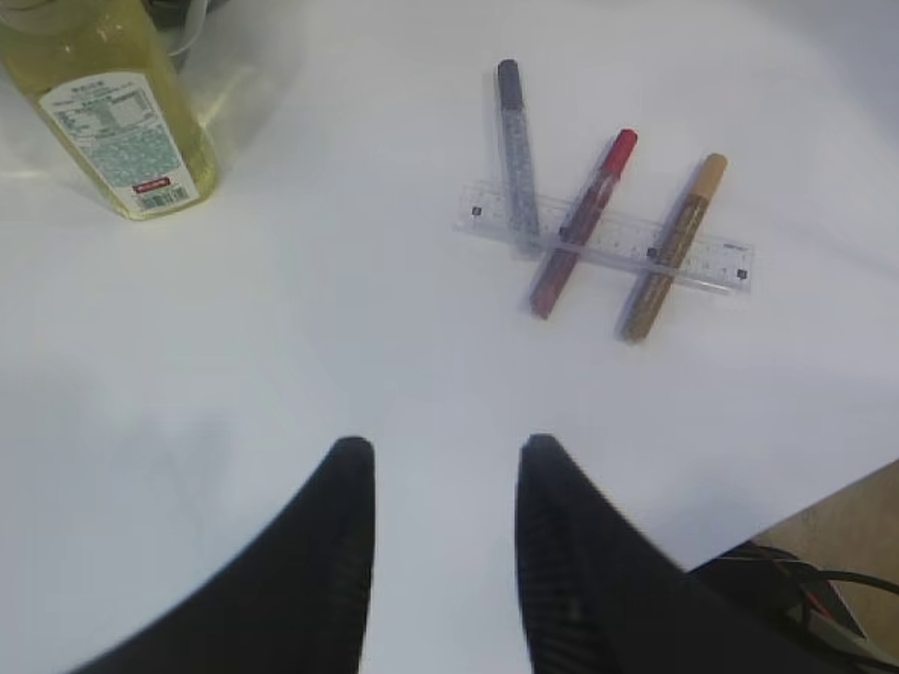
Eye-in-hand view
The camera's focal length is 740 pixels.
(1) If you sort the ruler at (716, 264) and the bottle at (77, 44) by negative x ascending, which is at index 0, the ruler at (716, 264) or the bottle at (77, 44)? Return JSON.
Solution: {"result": "the ruler"}
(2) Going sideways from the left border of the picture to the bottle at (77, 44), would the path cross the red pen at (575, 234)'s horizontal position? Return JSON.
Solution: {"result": "no"}
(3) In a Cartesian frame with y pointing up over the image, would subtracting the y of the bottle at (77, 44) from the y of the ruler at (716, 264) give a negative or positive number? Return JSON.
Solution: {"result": "negative"}
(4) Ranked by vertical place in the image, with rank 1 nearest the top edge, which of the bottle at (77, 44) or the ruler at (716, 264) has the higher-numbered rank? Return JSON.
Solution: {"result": "the ruler"}
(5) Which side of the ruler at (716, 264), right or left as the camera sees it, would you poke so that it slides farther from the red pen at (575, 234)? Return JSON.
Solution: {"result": "left"}
